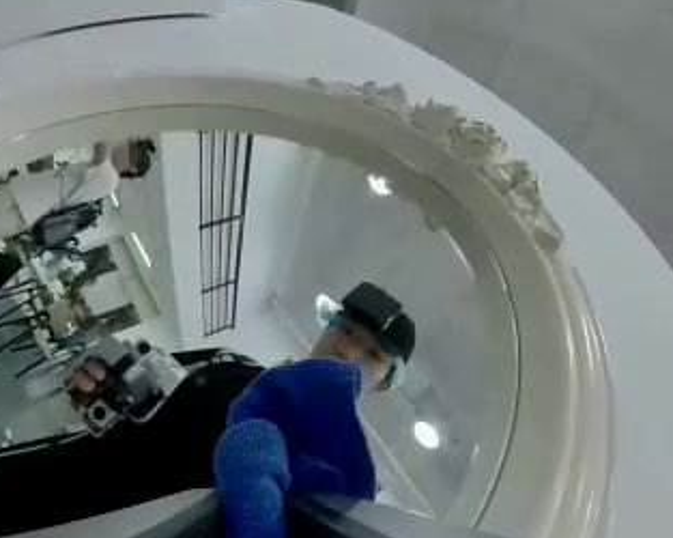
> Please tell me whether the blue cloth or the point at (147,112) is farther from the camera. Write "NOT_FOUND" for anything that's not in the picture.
the point at (147,112)
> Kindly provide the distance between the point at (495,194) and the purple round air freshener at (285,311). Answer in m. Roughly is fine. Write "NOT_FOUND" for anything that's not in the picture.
NOT_FOUND
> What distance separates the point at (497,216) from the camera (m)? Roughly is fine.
0.27 metres
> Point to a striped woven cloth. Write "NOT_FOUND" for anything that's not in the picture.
NOT_FOUND
